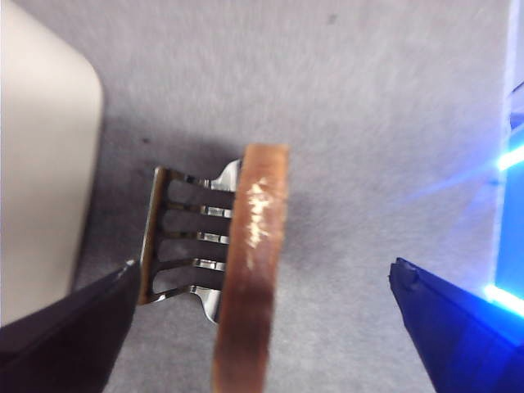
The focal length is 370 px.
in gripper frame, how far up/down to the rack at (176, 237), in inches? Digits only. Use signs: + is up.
-2

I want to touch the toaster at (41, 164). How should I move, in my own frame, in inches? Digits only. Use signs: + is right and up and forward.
(-5, 1, 4)

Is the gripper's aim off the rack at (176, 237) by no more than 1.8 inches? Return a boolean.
false

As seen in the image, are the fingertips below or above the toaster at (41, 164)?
below

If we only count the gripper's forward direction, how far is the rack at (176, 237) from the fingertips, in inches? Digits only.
5

